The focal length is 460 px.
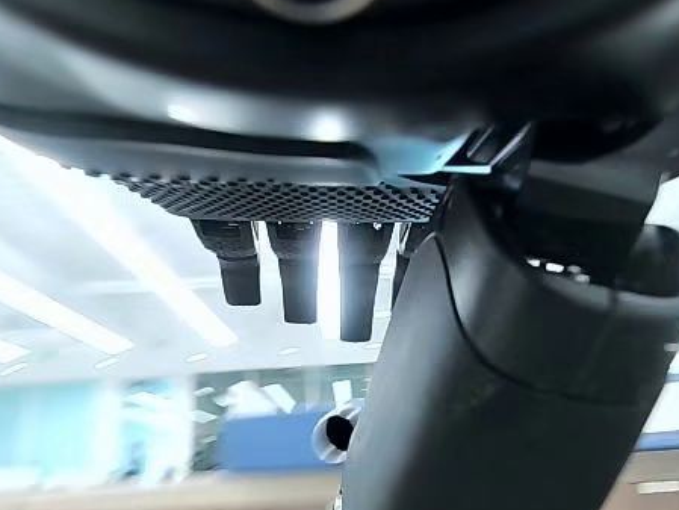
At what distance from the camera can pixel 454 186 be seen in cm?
6.5

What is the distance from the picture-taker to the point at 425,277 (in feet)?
0.213

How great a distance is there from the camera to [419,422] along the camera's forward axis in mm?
62

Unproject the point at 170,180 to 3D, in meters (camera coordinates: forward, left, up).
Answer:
(0.079, 0.028, 0.012)

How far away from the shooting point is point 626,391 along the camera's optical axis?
0.055 metres

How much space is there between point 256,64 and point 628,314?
0.162ft

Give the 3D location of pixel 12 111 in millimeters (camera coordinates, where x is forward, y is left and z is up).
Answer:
(57, 38, 17)

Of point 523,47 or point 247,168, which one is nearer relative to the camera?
point 523,47

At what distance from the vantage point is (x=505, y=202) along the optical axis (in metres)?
0.059

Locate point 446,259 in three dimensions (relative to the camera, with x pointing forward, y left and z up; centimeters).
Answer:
(6.2, -1.4, -0.1)

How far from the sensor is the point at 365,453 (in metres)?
0.075

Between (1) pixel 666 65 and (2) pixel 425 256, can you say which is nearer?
(1) pixel 666 65

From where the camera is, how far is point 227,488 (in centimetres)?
26.9

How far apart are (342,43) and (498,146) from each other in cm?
2.3

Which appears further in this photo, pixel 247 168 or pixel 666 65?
pixel 247 168

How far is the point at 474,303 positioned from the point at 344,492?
0.163 ft

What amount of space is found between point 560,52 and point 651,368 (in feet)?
0.124

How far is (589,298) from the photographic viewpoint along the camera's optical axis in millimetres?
51

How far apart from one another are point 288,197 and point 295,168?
22 millimetres

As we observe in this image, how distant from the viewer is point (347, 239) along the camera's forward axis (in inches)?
5.09

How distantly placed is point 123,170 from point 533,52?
5.9cm
